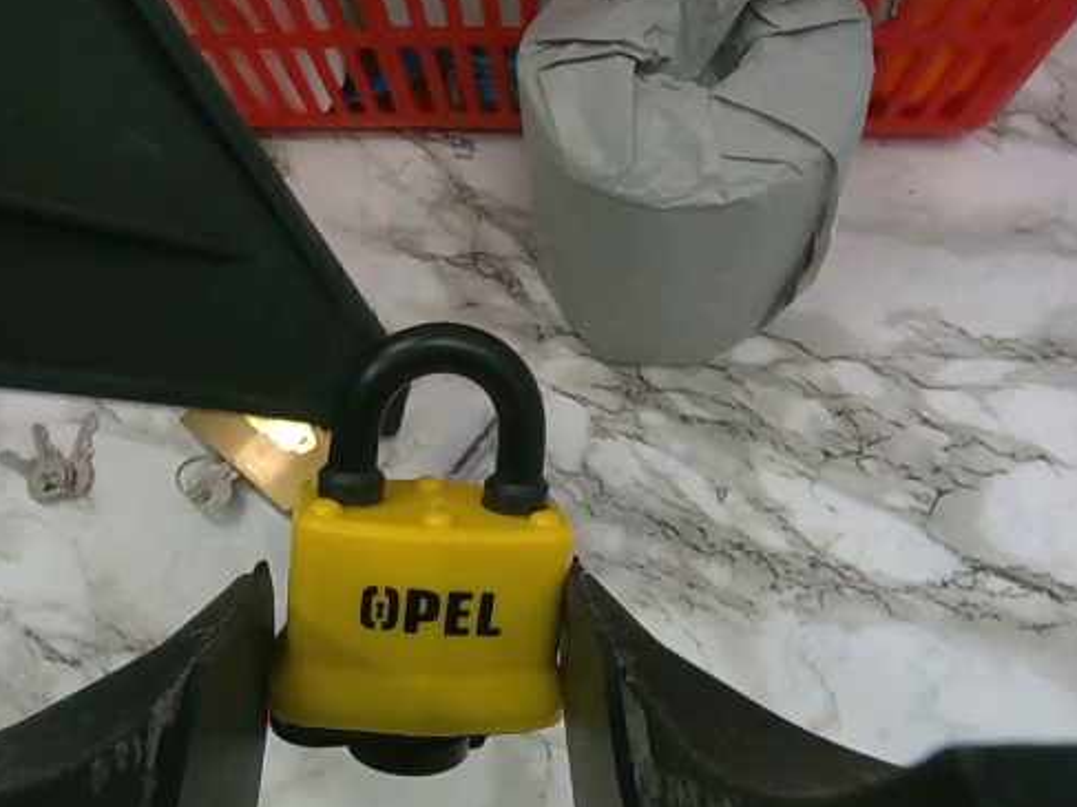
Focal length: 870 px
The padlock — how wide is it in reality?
Around 4.3 centimetres.
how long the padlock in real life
Around 7.3 centimetres.
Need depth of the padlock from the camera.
Around 13.1 centimetres.
